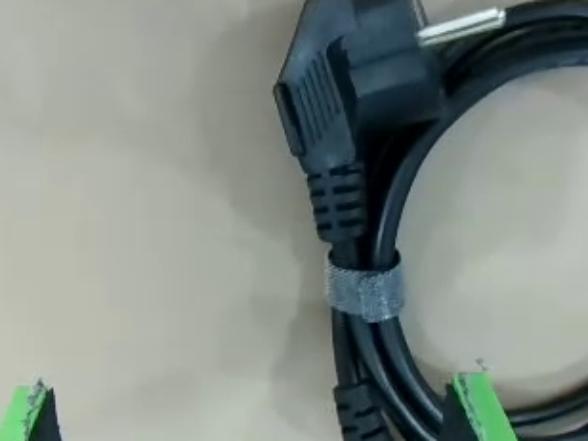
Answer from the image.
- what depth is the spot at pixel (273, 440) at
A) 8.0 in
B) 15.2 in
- A)
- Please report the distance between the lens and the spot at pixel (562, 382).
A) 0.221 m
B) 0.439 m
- A)
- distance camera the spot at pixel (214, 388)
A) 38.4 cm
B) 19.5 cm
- B)
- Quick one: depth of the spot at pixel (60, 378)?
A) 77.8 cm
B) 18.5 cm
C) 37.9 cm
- B)
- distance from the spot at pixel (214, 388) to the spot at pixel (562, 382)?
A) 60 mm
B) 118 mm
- B)
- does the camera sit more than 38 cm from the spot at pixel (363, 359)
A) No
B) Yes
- A)
